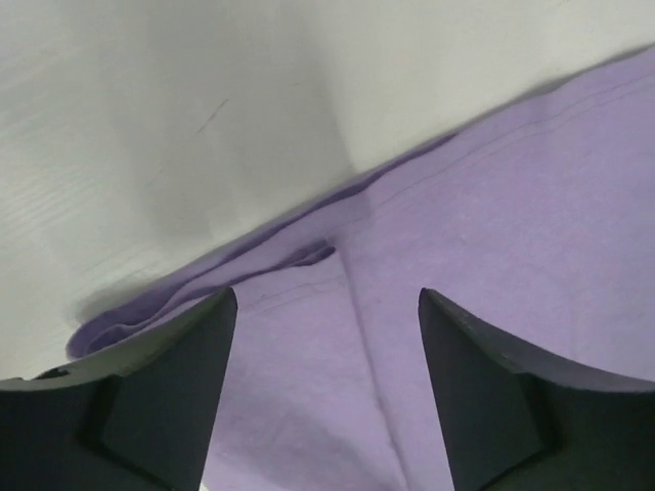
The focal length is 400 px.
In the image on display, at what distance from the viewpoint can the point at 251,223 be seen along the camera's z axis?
17.6cm

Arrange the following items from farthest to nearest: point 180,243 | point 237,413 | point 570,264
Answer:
point 570,264 > point 237,413 > point 180,243

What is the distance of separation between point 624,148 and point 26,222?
0.30 metres

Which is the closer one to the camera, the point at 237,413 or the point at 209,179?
the point at 209,179

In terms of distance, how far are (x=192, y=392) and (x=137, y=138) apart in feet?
0.32

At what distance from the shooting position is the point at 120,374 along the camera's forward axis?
0.236 feet

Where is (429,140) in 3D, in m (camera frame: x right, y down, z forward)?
(0.047, -0.053, 0.189)

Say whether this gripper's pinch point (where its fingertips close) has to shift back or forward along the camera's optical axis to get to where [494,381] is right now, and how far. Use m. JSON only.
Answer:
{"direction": "back", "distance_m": 0.068}

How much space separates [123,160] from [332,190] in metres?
0.09

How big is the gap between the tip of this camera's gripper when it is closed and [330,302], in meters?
0.06

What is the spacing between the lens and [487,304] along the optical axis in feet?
0.80

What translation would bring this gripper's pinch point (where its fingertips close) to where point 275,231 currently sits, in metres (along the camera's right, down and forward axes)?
(-0.023, -0.026, 0.032)

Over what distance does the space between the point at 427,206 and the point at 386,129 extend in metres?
0.04

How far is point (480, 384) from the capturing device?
9.0 cm

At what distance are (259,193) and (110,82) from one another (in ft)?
0.22

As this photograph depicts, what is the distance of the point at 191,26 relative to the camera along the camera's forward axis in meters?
0.14

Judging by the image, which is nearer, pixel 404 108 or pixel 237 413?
pixel 404 108

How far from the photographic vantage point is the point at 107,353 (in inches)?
3.46

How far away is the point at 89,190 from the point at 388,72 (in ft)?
0.42

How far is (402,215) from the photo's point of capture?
20.0cm

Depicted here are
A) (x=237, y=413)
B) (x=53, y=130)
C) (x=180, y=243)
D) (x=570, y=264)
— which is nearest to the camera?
(x=53, y=130)

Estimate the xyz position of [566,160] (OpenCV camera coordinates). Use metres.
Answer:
(0.131, -0.051, 0.220)

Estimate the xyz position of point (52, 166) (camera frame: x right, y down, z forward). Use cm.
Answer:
(-10.1, -3.1, 14.4)

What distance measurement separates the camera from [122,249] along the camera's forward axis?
16.3 centimetres

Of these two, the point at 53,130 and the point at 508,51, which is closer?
the point at 53,130

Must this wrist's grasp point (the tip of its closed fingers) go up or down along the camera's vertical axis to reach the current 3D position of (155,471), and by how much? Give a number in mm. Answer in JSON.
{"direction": "down", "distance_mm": 29}

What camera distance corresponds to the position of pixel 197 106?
15.2 centimetres
